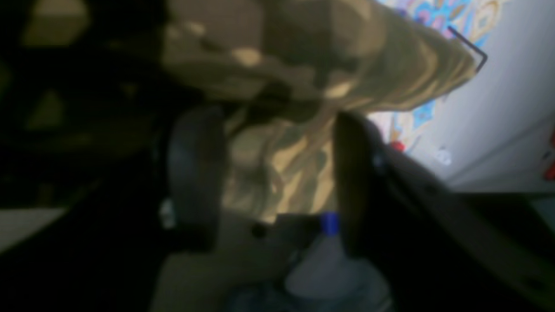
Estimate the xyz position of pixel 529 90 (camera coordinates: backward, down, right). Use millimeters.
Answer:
(-454, -86, 327)

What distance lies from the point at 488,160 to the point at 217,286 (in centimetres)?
130.3

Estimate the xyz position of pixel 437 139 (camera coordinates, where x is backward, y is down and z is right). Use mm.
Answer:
(-369, -18, 168)

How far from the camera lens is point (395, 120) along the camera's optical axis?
297 millimetres

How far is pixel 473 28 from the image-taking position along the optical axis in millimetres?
288

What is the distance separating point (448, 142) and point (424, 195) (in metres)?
0.355

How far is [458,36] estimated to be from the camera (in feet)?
0.927

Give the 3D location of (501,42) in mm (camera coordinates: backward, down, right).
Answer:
(-333, -109, 214)

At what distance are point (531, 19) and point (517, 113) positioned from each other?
0.172 meters

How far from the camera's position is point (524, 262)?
0.059 meters

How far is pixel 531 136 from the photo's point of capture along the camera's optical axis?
578mm

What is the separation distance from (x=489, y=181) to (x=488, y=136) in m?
0.154

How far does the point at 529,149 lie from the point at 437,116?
15.49 inches

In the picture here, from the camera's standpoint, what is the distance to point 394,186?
0.081 m

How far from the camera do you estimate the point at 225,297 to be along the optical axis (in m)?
1.611

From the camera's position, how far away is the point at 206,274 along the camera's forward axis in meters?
1.438

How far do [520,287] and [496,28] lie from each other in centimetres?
33.3

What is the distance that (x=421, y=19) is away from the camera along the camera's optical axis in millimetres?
243
